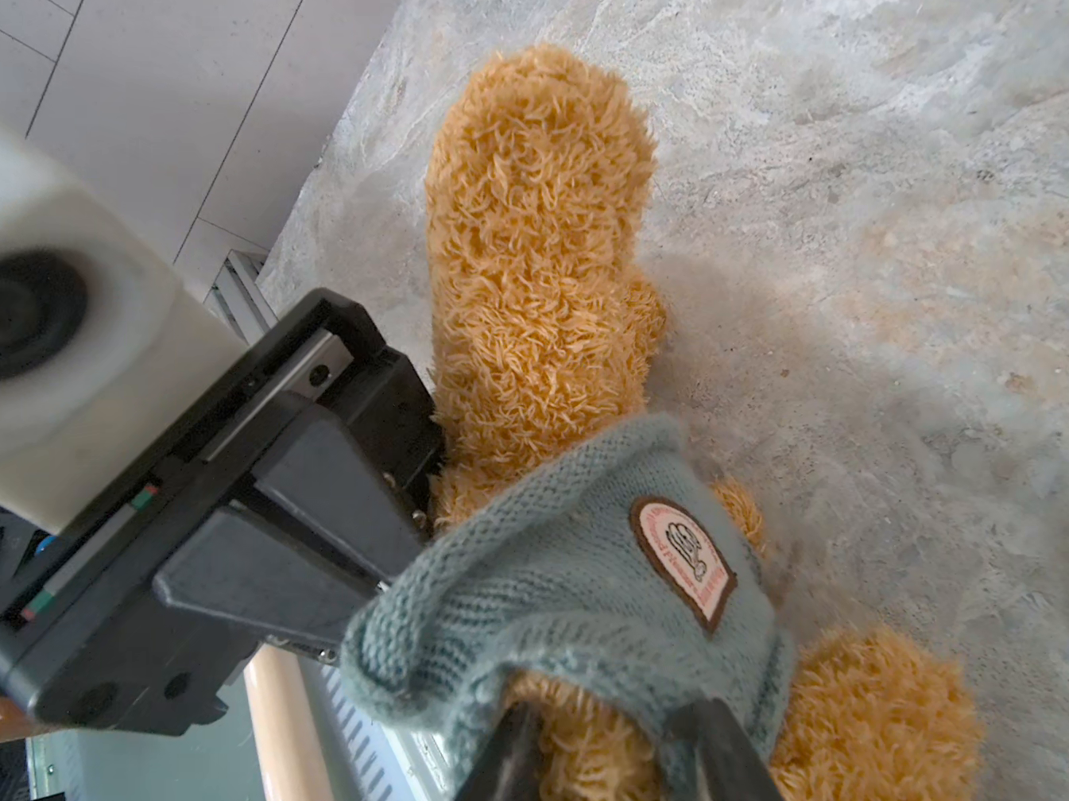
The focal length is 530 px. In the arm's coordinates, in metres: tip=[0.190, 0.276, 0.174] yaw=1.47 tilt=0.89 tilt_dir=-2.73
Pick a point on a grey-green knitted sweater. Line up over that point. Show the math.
Grey-green knitted sweater: at (556, 575)
Where the gripper would land: (600, 735)
Gap right in the picture ≈ -0.013 m
Gap up in the picture ≈ 0.026 m
Picture right, in the arm's axes = (cos(yaw), sin(yaw)) = (cos(1.47), sin(1.47)) = (0.101, 0.995)
Picture up, in the arm's axes = (-sin(yaw), cos(yaw)) = (-0.995, 0.101)
Move = gap right * picture right + gap up * picture up = -0.013 * (0.101, 0.995) + 0.026 * (-0.995, 0.101) = (-0.027, -0.010) m
New position = tip + move = (0.190, 0.276) + (-0.027, -0.010) = (0.163, 0.266) m
Distance to move = sqrt((-0.027)^2 + (-0.010)^2) = 0.029 m
Lined up before moving (within 0.02 m)? 0.029 >= 0.02, so no
